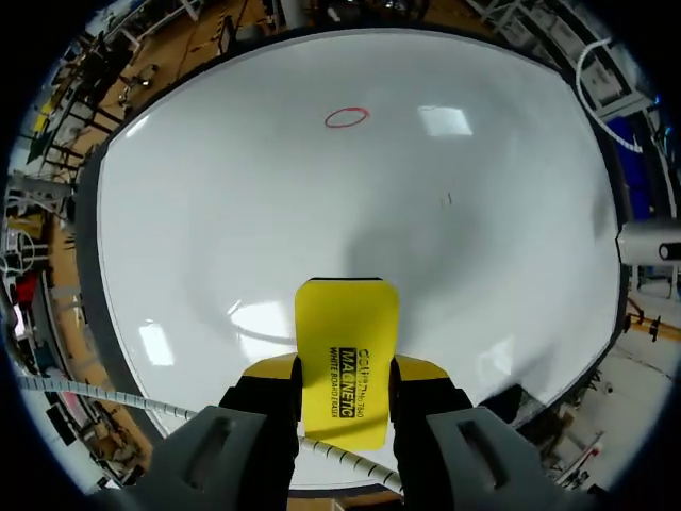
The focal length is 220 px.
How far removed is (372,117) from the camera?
0.170 m

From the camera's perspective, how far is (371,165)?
173 millimetres

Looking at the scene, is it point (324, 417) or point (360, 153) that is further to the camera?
point (360, 153)

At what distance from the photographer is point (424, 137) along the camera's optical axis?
17.2 cm

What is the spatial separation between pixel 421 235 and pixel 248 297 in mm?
155

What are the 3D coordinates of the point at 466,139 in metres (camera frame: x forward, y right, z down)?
(0.171, 0.116, -0.116)

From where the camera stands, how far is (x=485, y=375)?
0.184 m

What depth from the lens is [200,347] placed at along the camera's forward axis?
0.180 m

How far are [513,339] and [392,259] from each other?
0.168 m

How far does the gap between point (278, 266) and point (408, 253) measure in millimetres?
106

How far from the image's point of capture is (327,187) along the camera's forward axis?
174 mm

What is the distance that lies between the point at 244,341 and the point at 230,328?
0.68 inches

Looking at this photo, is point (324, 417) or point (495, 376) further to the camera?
point (495, 376)

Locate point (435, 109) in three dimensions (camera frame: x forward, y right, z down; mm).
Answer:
(170, 87, -147)

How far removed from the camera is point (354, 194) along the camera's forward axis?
0.174 meters

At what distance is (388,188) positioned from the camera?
17.4 centimetres

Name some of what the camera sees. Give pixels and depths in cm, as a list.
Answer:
- eraser (346, 352): 9.2 cm

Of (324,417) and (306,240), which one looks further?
(306,240)
